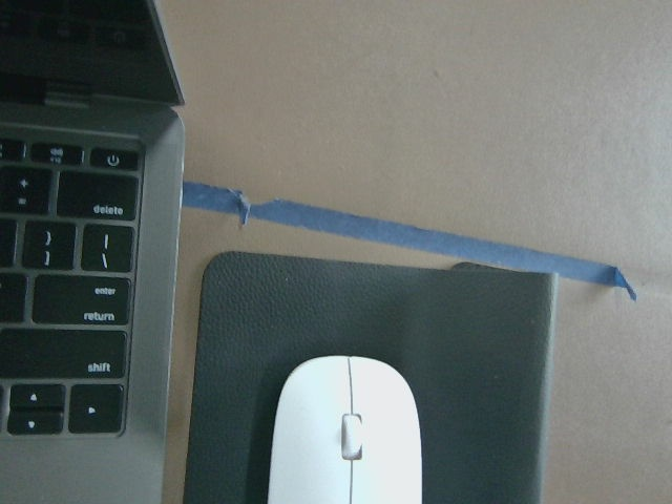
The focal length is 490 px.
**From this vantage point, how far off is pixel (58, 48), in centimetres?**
13.8 centimetres

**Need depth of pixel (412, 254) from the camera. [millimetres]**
213 millimetres

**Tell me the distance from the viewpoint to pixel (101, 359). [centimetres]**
17.3 centimetres

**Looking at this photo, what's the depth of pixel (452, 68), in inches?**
8.8 inches

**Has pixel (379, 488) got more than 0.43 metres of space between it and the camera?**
nope

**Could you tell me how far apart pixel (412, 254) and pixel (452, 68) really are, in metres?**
0.089 metres

